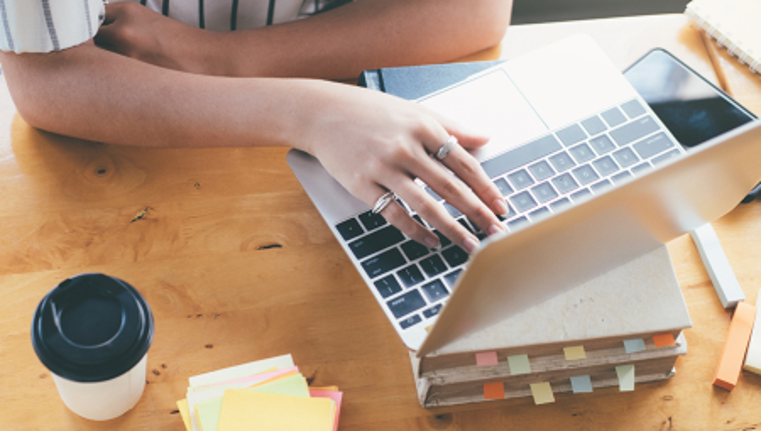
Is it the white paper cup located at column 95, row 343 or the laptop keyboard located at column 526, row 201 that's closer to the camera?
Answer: The white paper cup
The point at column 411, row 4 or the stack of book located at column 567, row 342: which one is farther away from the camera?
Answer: The point at column 411, row 4
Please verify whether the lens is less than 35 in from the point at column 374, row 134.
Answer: Yes
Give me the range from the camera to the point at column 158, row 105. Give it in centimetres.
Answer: 73.0 cm
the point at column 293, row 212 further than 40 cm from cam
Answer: Yes
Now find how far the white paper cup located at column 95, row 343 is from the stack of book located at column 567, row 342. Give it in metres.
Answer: 0.338 m
